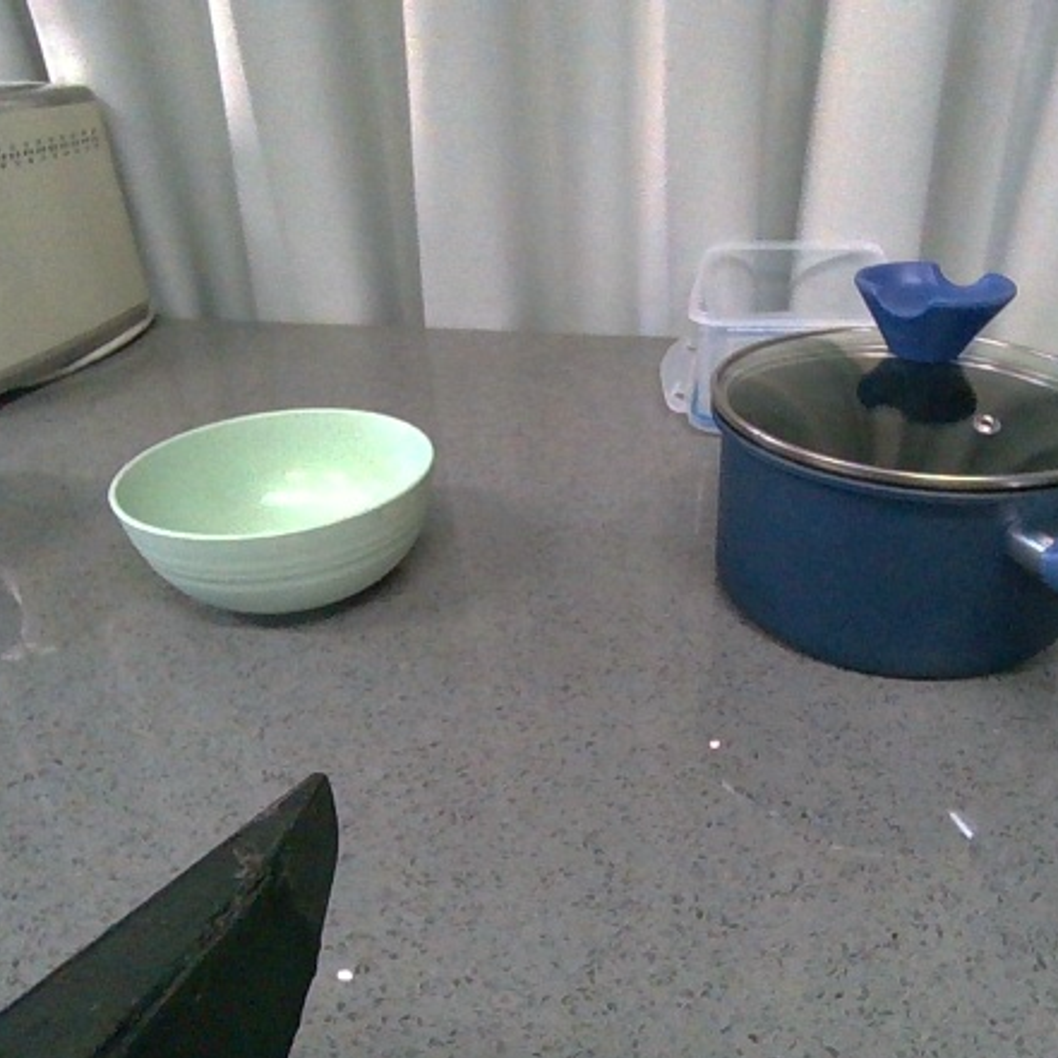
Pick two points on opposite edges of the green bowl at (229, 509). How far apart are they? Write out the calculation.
Real size ≈ 11.9 cm
Edges: (125, 531), (427, 493)
Apparent size = √((427 − 125)² + (531 − 493)²) = 304 px
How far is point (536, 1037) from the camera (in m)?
0.24
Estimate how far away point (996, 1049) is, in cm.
24.2
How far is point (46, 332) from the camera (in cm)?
67.7
